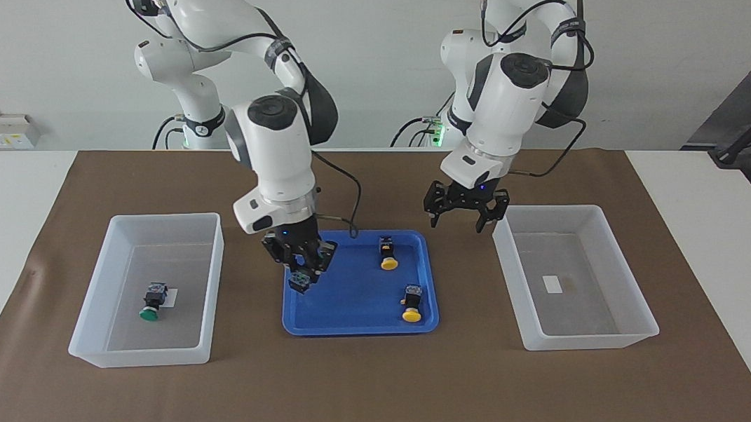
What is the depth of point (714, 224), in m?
1.127
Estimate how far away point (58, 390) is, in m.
0.836
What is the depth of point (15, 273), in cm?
98.6
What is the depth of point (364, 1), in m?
1.530
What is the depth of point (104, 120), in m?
1.901
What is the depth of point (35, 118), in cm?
186.2
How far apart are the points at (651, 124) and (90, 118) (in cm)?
258.0
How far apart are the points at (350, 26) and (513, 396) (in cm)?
136.1
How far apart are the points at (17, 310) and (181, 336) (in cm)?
36.7
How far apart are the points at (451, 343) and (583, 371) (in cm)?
27.0
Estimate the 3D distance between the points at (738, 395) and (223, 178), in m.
1.258
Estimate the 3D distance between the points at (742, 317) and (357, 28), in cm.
142.6
